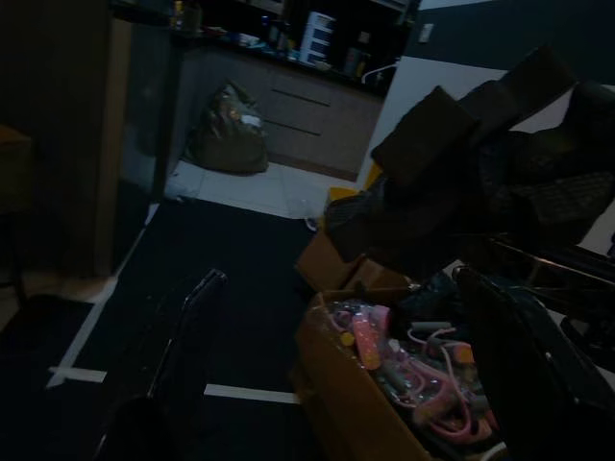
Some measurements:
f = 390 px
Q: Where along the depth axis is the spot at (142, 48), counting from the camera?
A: about 1047 millimeters
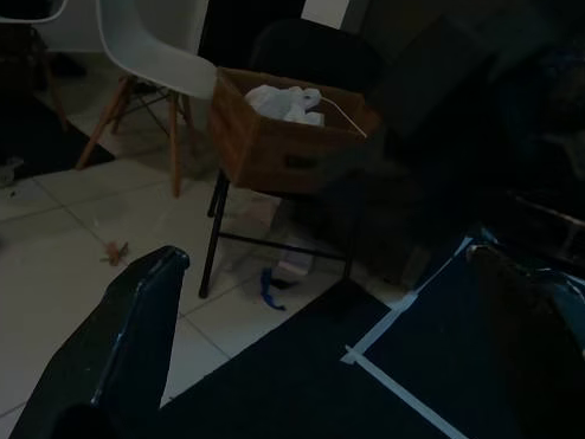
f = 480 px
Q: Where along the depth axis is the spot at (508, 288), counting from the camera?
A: about 92 millimeters
